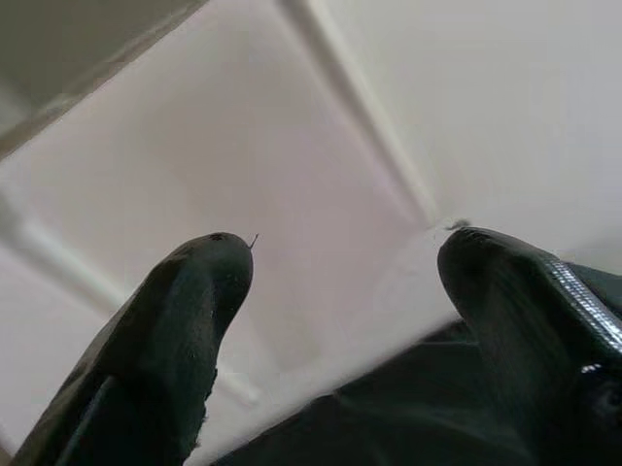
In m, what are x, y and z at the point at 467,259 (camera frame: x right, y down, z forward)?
(0.035, 0.006, 0.089)

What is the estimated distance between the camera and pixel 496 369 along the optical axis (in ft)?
0.260

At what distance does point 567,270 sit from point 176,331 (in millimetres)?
67

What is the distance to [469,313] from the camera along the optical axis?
0.090 m

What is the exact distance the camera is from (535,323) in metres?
0.066

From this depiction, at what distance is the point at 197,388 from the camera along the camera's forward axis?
0.241 feet

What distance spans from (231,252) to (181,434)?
0.039 metres

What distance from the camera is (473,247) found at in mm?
87

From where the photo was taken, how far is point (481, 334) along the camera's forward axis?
0.085 m

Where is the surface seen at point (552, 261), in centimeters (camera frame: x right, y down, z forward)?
(4.2, 0.5, 7.0)

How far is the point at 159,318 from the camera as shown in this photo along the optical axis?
6.2 centimetres

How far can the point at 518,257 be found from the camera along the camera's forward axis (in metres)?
0.072

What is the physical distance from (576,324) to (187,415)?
6.6 cm

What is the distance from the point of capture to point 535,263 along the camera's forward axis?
0.229 feet

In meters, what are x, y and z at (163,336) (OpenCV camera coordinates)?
(-0.024, 0.017, 0.062)
